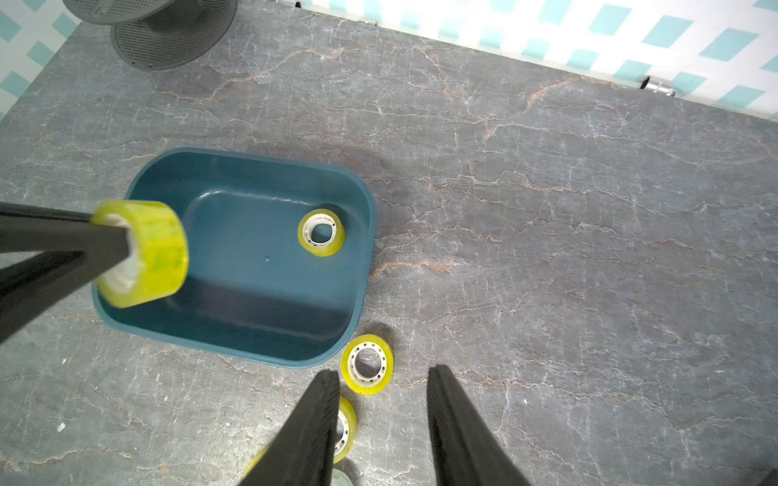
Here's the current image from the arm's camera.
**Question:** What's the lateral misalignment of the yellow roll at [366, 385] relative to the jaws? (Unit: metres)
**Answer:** 0.017 m left

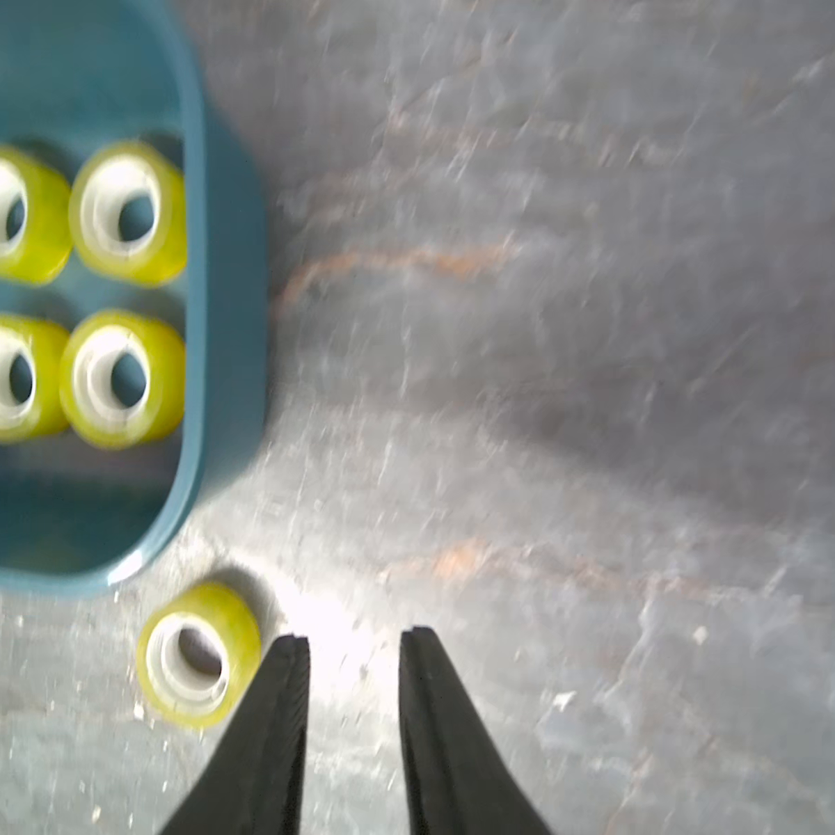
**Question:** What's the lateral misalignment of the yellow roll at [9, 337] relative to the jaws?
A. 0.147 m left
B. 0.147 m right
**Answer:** A

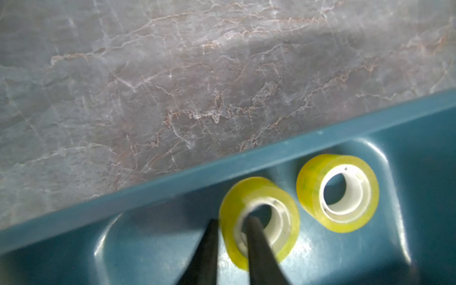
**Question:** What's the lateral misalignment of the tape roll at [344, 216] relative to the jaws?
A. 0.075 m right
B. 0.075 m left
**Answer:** A

